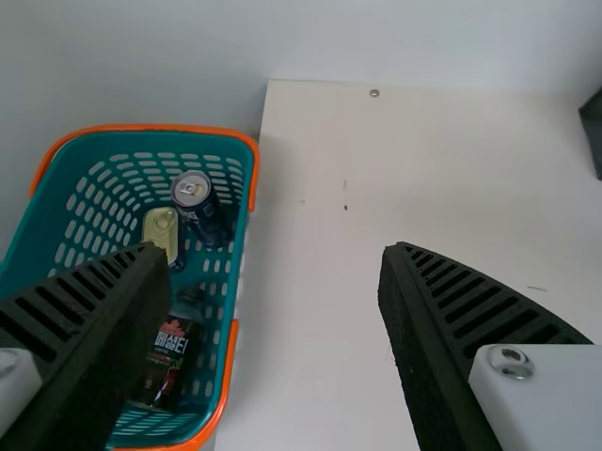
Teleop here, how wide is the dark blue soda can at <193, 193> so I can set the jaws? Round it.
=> approximately 2 inches
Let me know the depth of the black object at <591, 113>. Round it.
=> approximately 21 inches
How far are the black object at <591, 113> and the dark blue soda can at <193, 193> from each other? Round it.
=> approximately 23 inches
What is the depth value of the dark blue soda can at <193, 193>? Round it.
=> approximately 19 inches
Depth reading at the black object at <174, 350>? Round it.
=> approximately 19 inches
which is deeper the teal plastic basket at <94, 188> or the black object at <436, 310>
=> the teal plastic basket
